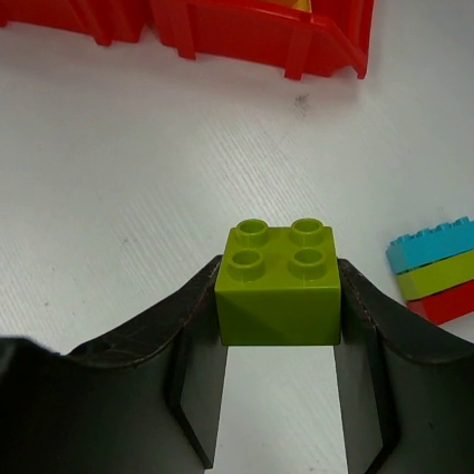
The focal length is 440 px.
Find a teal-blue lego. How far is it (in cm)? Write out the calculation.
Position in the image: (428, 245)
Edge pixels: (430, 228), (440, 259)
Size in the image = √((440 − 430)² + (259 − 228)²) = 33 px
Actual size ≈ 2.3 cm
Depth = focal length × actual size / size in the image = 440 × 2.3 / 33 = 30.7 cm
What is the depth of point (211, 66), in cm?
36.6
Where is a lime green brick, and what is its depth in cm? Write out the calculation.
Position in the image: (277, 289)
Edge pixels: (216, 282), (339, 282)
Size in the image = 339 − 216 = 123 px
Actual size ≈ 3.2 cm
Depth = focal length × actual size / size in the image = 440 × 3.2 / 123 = 11.4 cm
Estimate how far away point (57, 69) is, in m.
0.35
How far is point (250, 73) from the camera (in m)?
0.37
